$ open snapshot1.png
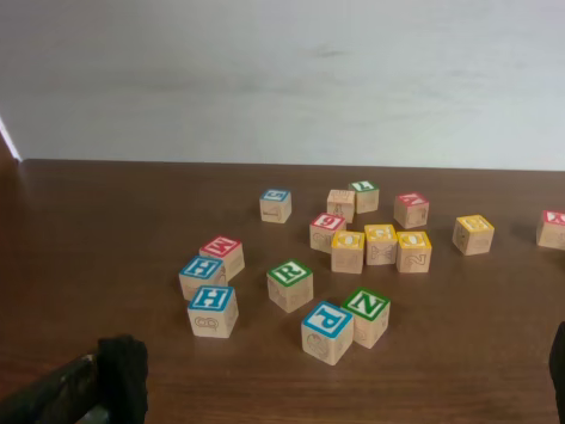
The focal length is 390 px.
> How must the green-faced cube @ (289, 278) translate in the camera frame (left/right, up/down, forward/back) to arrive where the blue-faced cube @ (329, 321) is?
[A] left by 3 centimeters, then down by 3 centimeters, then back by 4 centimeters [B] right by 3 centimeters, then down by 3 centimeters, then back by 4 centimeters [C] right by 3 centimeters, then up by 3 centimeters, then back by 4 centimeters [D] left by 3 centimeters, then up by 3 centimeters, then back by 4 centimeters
B
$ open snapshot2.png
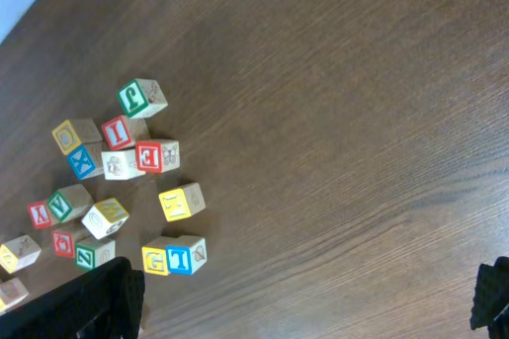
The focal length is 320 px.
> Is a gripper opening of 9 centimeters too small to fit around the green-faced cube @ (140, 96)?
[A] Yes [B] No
B
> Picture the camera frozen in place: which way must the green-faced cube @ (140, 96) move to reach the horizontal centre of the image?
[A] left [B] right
B
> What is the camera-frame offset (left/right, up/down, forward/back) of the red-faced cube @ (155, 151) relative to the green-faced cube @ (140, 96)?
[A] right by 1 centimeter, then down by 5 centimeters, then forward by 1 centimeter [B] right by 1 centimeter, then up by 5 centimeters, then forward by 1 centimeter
A
